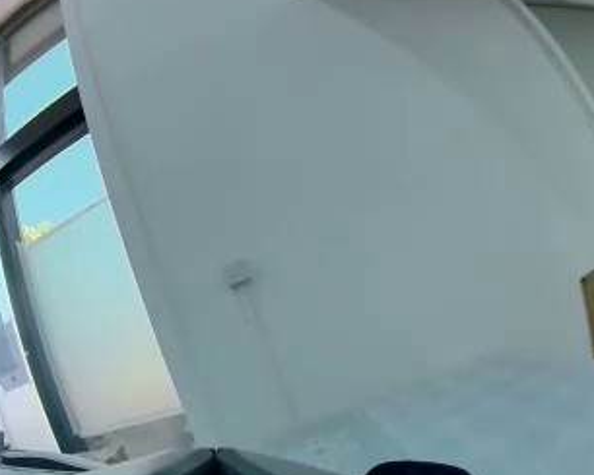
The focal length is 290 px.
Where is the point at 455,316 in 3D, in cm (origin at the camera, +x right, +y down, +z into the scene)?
(56.0, 25.0, 98.2)

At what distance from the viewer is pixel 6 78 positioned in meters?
1.738

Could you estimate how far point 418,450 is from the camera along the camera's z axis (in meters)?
0.427

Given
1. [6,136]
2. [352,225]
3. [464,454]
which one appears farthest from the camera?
[6,136]

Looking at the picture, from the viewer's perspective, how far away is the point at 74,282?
132.5cm

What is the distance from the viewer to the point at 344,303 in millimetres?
983

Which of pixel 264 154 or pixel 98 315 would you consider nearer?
pixel 264 154

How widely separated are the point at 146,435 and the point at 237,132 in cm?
155.2

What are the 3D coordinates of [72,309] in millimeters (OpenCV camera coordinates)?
(-1239, 355, 1287)

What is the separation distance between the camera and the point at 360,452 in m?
0.477

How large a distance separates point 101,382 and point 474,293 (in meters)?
1.781

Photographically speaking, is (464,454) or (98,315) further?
(98,315)

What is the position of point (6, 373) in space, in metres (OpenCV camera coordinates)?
(-1.835, 0.791, 1.143)

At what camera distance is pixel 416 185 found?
108.6 centimetres

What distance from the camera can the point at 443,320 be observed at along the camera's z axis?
3.206 feet

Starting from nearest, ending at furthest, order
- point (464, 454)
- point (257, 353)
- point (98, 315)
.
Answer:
point (464, 454) → point (257, 353) → point (98, 315)

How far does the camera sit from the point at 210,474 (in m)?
0.078

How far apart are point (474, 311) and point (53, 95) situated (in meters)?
2.736

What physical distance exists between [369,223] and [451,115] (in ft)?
1.935

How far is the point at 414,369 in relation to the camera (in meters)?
0.935

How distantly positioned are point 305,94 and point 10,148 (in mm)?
1950

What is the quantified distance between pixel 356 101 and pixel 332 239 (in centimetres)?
55.8

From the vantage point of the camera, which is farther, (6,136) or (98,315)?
(6,136)
